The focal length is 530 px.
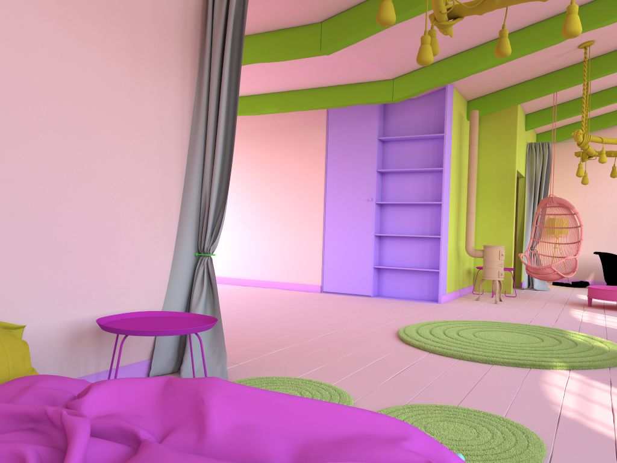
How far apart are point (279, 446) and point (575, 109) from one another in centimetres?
986

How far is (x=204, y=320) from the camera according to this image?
2915 millimetres

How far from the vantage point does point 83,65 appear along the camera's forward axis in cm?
281

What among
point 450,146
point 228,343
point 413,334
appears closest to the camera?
point 228,343

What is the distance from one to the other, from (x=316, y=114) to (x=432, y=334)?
4.58 m

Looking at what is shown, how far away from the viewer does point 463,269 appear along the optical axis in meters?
8.58

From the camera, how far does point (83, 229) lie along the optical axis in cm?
285

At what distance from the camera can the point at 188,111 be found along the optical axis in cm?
353

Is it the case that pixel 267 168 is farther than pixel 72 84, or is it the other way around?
pixel 267 168

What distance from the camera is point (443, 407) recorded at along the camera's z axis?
111 inches

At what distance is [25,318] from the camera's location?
101 inches

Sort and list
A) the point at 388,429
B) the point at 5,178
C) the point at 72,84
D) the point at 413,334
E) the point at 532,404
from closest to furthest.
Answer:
1. the point at 388,429
2. the point at 5,178
3. the point at 72,84
4. the point at 532,404
5. the point at 413,334

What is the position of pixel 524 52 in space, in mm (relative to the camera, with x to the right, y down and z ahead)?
(2489, -2129, 6156)

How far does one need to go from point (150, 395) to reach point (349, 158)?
22.1 ft

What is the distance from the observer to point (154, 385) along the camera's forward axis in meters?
1.58

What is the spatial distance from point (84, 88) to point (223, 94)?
892 millimetres

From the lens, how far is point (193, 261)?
3.55 metres

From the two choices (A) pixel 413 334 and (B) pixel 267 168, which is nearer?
(A) pixel 413 334

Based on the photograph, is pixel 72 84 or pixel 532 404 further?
pixel 532 404

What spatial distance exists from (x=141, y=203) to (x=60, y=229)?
57cm

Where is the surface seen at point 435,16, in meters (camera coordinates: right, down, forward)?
(0.84, -1.46, 3.54)

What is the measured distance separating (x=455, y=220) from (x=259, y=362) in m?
5.04

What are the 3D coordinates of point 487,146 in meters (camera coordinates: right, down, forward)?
(3.08, -1.56, 9.19)
